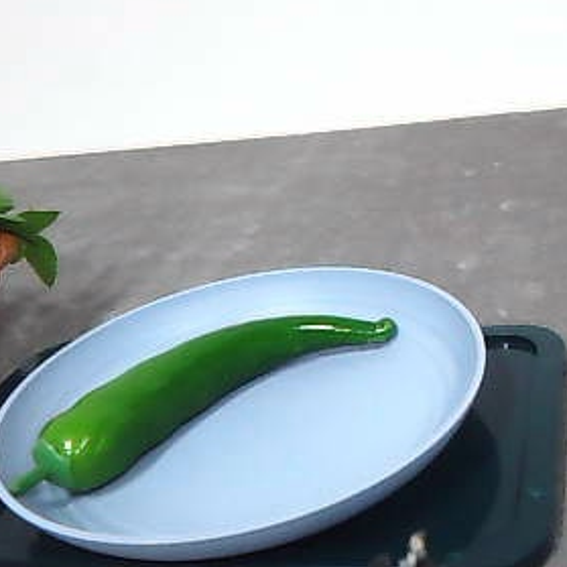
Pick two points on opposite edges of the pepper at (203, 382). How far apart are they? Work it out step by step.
Actual span ≈ 14.9 cm
Edges: (23, 474), (335, 316)
Span in pixels = √((335 − 23)² + (474 − 316)²) = 350 px
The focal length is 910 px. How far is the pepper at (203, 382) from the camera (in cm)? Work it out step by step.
Depth = focal length × actual span / span in pixels = 910 × 14.9 / 350 = 38.7 cm
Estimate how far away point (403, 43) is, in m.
0.703
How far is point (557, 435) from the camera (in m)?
0.350
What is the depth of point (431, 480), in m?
0.341
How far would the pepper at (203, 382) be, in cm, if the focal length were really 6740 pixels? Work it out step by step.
Depth = focal length × actual span / span in pixels = 6740 × 14.9 / 350 = 286.9 cm
